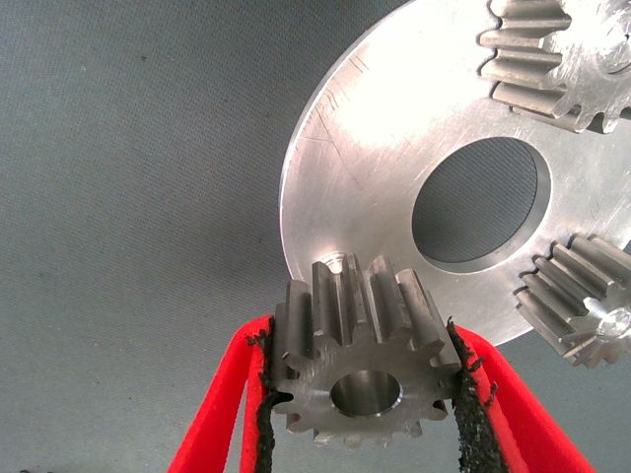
closest to lens, the spot at x=615, y=186 or the spot at x=294, y=416 ... spot at x=294, y=416
closest to lens, the plate at x=375, y=168 or the smaller gear at x=364, y=368 ... smaller gear
closest to lens, the spot at x=452, y=68 or the spot at x=279, y=350 ... spot at x=279, y=350
the spot at x=511, y=103 depth estimate (cm) ... 10.7
estimated 3D distance, the smaller gear at x=364, y=368 to the plate at x=375, y=168 (cm) ... 6.5
measured distance the spot at x=452, y=68 to the spot at x=511, y=103 (cm) ... 1.9
the spot at x=326, y=17 observed depth (cm) ... 10.4
